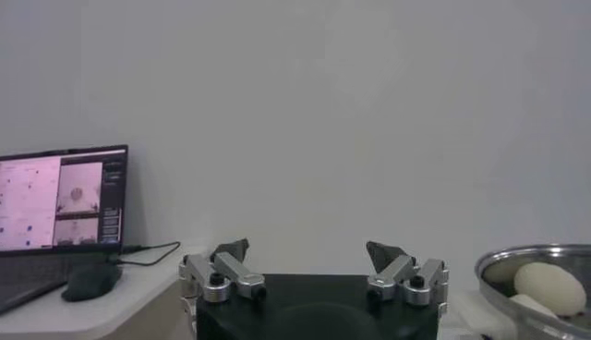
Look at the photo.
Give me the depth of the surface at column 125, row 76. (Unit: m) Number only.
0.733
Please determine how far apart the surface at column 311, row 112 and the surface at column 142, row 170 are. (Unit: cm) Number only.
42.9
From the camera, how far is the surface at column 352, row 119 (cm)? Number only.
66.1
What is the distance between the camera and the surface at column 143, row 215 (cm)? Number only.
73.1
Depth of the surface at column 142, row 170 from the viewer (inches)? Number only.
28.7
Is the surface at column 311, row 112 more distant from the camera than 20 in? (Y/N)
Y.
